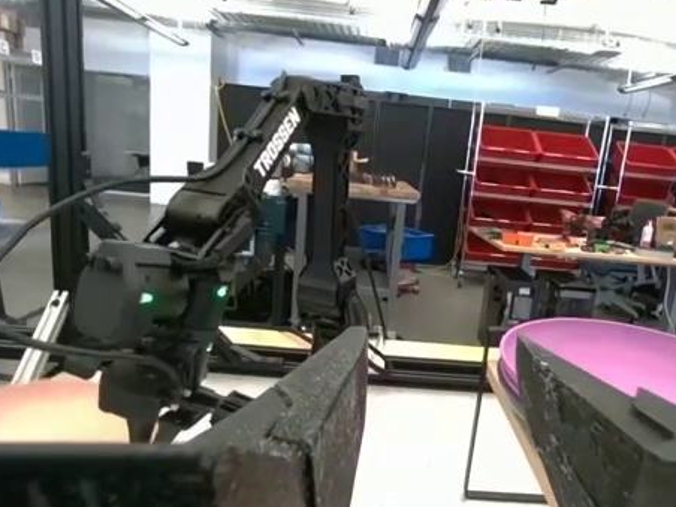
The 3D distance between pixel (561, 144) and pixel (401, 219) comes to 2.0 m.
From the look of it, pixel (551, 68) is 4.6 m from the camera.
As for pixel (216, 54) and pixel (401, 219), the farther away is pixel (216, 54).
The scene depth at pixel (613, 50) is 4.4 m.
The depth of pixel (572, 225) is 3.2 m.
